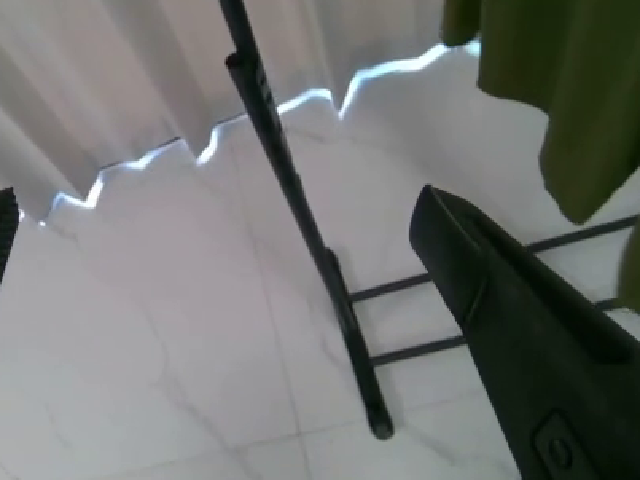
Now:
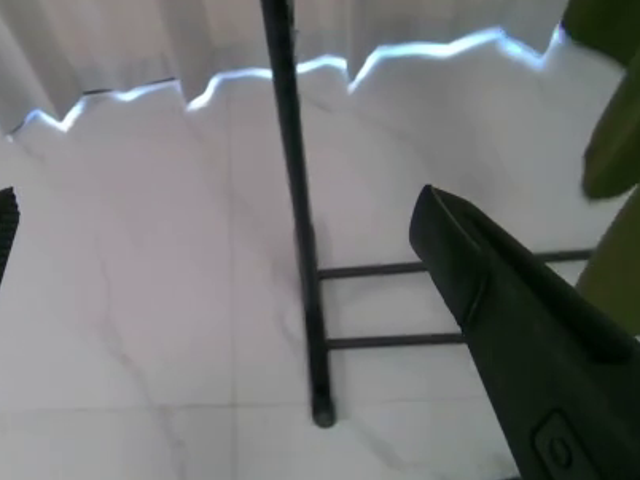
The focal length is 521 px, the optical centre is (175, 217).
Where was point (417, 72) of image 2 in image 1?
[398, 87]
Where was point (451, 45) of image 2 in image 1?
[421, 58]
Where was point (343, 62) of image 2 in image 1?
[327, 92]
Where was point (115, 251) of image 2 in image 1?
[160, 311]
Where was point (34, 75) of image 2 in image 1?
[53, 165]
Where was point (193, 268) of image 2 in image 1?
[234, 314]
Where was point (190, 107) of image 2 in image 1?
[199, 162]
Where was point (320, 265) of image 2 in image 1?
[350, 290]
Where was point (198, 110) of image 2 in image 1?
[207, 163]
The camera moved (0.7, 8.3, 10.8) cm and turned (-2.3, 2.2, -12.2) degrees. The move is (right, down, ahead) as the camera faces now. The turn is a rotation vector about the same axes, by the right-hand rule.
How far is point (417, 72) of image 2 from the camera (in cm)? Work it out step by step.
Match in image 1: (398, 87)
Lens distortion: small
With the camera's turn undone = (398, 87) rotated by (2.3, -2.2, 12.2) degrees = (401, 115)
Shift in y = 115 − 72 = 43 px
Pixels from centre = 115 − 217 = -102 px
Depth = (focal length × move down − pixels from centre × move ahead) ÷ shift = (521 × 8.3 − (-102) × 10.8) ÷ 43 = (4324.3 − (-1101.6)) ÷ 43 = 5425.9 ÷ 43 = 126.2 cm
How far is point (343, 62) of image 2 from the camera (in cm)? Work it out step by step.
Match in image 1: (327, 92)
Lens distortion: small
With the camera's turn undone = (327, 92) rotated by (2.3, -2.2, 12.2) degrees = (332, 104)
Shift in y = 104 − 62 = 42 px
Pixels from centre = 104 − 217 = -113 px
Depth = (focal length × move down − pixels from centre × move ahead) ÷ shift = (521 × 8.3 − (-113) × 10.8) ÷ 42 = (4324.3 − (-1220.4)) ÷ 42 = 5544.7 ÷ 42 = 132.0 cm
